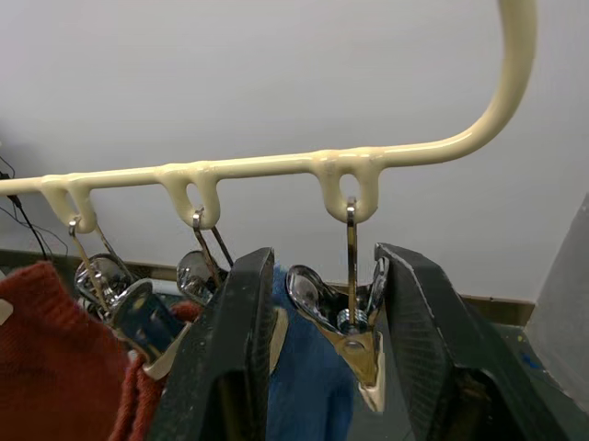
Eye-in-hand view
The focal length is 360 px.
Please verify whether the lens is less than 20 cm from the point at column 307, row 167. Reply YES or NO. YES
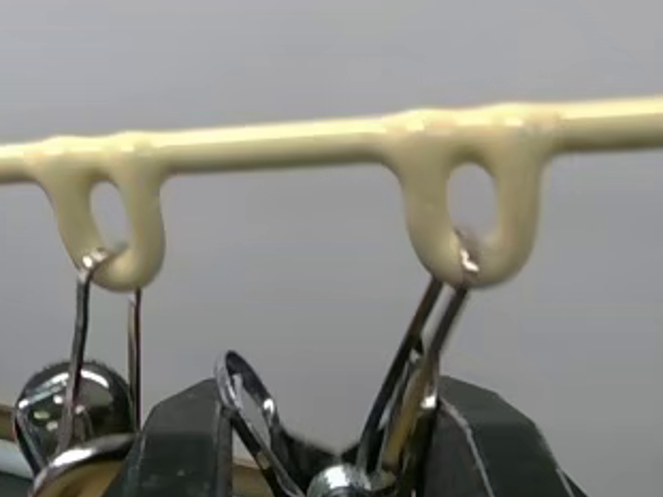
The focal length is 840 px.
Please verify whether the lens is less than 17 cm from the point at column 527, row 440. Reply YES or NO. YES
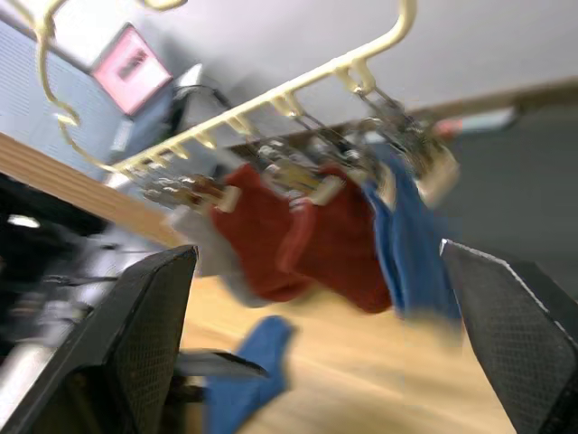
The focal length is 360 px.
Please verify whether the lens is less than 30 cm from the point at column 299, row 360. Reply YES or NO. NO
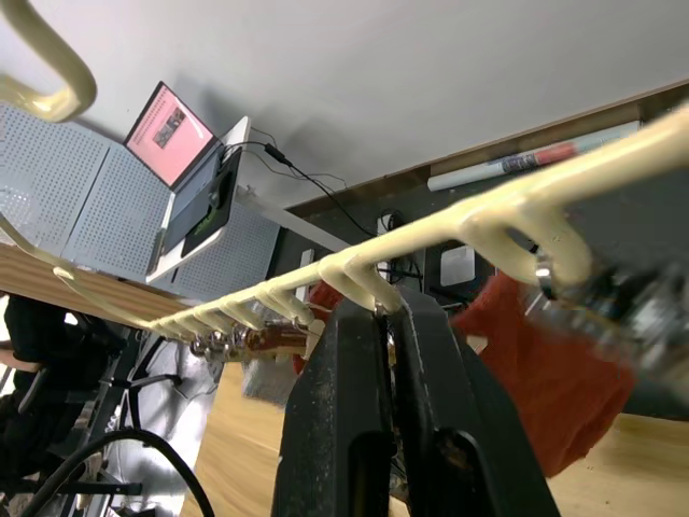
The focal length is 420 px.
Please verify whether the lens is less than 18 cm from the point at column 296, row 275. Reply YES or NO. YES
